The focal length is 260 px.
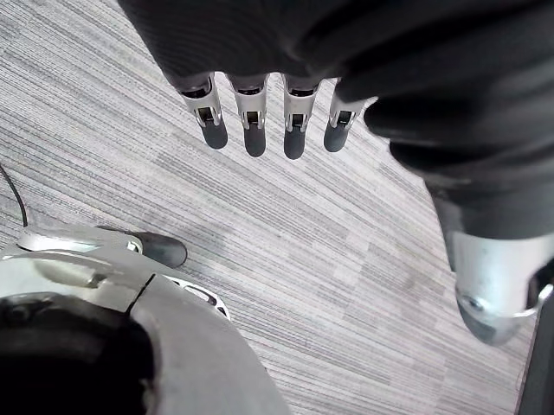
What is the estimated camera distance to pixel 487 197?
0.067 meters

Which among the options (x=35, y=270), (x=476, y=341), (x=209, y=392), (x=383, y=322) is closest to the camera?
(x=209, y=392)

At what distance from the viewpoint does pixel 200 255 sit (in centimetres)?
55.4

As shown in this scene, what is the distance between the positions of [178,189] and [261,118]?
17.17 inches

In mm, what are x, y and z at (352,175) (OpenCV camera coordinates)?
(182, -107, 700)

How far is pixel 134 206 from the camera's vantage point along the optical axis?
20.14 inches

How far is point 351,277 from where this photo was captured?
2.287ft

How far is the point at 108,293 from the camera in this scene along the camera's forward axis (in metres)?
0.115

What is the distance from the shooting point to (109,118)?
0.497 meters

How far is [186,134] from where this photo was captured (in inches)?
21.39

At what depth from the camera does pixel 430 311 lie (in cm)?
81.3

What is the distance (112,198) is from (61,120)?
161 millimetres

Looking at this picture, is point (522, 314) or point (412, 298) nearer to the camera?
point (522, 314)

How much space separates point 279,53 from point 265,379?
13.1cm

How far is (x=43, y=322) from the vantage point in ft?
0.321

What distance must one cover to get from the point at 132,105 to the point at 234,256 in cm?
36.1

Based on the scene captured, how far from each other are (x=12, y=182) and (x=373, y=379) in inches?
36.16

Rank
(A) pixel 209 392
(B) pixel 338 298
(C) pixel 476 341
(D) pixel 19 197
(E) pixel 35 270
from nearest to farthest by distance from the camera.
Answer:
(A) pixel 209 392, (E) pixel 35 270, (D) pixel 19 197, (B) pixel 338 298, (C) pixel 476 341

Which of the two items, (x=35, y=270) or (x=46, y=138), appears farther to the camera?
(x=46, y=138)

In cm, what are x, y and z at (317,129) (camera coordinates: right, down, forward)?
(8.2, -21.8, 65.9)

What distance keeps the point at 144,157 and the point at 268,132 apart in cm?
26.7

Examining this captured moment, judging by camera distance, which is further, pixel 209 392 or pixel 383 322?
pixel 383 322

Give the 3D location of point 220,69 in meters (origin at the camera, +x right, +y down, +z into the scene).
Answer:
(-0.021, -0.048, 0.085)
